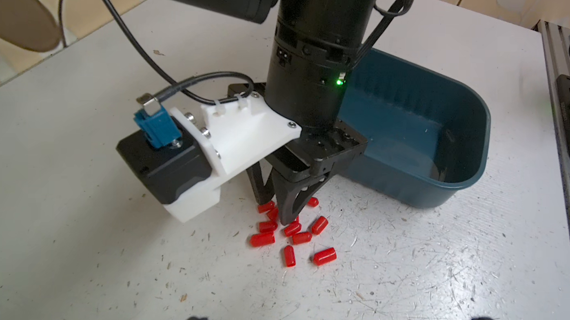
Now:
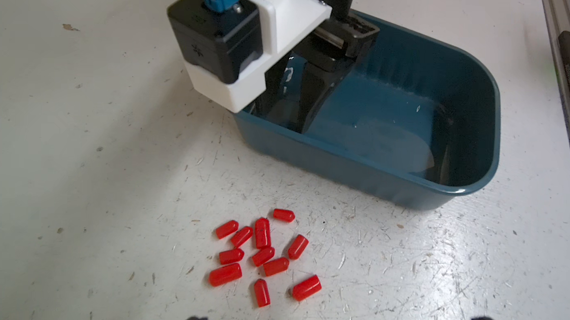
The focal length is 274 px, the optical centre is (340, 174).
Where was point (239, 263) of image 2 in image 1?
[273, 232]
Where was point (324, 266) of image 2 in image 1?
[340, 243]
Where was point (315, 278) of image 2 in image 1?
[331, 250]
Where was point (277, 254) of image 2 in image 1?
[303, 229]
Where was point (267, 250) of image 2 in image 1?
[295, 225]
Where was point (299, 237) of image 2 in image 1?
[321, 218]
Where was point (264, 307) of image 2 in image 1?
[290, 267]
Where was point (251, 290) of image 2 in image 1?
[281, 253]
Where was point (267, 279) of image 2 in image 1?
[294, 246]
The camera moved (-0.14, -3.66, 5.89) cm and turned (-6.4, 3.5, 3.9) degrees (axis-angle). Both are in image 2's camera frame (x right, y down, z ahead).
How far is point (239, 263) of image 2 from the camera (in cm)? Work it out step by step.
Same point in image 1: (273, 232)
Lens distortion: small
With the camera's turn undone = (273, 232) rotated by (6.4, -3.5, -3.9) degrees = (259, 206)
Parallax in y = 206 - 263 = -57 px
Pixels from centre = 206 - 174 = 32 px
Depth = (focal length * move down - pixels from centre * move ahead) / parallax = (274 * (-3.66) - 32 * 5.89) / (-57) = (-1002.84 - 188.48) / (-57) = -1191.32 / (-57) = 20.9 cm
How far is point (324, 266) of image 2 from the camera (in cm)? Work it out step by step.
Same point in image 1: (340, 243)
Lens distortion: small
With the camera's turn undone = (340, 243) rotated by (6.4, -3.5, -3.9) degrees = (327, 212)
Parallax in y = 212 - 266 = -54 px
Pixels from centre = 212 - 174 = 38 px
Depth = (focal length * move down - pixels from centre * move ahead) / parallax = (274 * (-3.66) - 38 * 5.89) / (-54) = (-1002.84 - 223.82) / (-54) = -1226.66 / (-54) = 22.7 cm
